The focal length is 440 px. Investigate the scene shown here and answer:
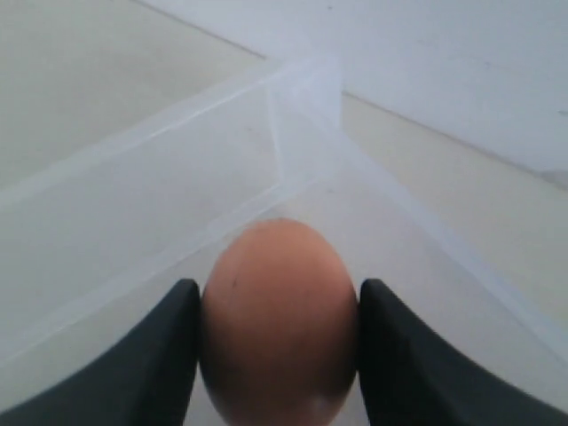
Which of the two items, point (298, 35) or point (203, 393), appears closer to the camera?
point (203, 393)

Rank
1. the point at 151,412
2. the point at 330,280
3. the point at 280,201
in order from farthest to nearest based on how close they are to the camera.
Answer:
1. the point at 280,201
2. the point at 330,280
3. the point at 151,412

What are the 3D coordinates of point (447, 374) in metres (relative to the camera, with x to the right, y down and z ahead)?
(0.028, 0.030, 0.074)

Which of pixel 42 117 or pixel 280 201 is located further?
pixel 42 117

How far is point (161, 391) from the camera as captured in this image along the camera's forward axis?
8.5 cm

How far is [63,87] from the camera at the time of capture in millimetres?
277

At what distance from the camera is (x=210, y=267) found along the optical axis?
7.10 inches

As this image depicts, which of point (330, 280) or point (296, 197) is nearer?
point (330, 280)

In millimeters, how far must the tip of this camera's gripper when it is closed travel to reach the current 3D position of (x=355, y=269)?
61

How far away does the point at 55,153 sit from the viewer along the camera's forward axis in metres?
0.239

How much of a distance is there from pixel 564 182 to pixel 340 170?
9.3cm

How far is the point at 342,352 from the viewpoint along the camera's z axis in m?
0.099

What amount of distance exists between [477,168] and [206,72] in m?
0.164

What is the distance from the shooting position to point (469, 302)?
0.161 m

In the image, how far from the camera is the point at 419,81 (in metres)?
0.202

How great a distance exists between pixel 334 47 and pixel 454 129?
0.238 feet

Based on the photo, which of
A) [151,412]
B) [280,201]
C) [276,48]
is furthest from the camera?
[276,48]

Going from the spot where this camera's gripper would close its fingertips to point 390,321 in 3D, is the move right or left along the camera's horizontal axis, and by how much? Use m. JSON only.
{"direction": "right", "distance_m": 0.023}

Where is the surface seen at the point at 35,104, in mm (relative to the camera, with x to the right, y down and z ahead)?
(-150, -55, 269)

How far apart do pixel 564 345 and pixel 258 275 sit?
0.116 m

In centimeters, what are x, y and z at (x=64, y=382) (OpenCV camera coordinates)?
(-3.5, 3.0, 7.1)

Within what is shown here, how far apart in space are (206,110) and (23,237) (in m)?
0.110

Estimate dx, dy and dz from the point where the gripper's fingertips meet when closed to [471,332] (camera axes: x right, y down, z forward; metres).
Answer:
(0.066, 0.016, 0.034)

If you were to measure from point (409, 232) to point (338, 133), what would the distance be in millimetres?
66

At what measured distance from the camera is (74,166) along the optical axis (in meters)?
0.229

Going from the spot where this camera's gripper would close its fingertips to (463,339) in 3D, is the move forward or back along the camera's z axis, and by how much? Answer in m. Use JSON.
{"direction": "forward", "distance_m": 0.032}

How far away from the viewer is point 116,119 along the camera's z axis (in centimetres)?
25.0
